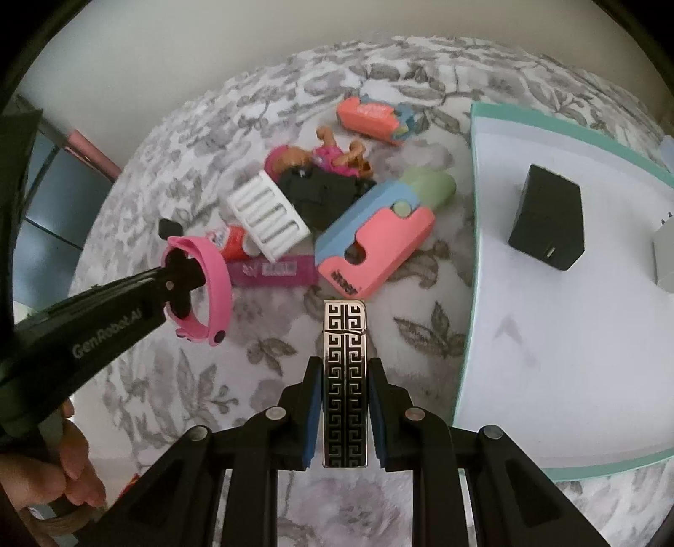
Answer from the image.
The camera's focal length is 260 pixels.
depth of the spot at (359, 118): 17.7 cm
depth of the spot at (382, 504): 11.1 cm
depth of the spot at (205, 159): 27.7 cm
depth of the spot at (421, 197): 13.6 cm
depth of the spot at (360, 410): 10.4 cm
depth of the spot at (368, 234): 13.4 cm
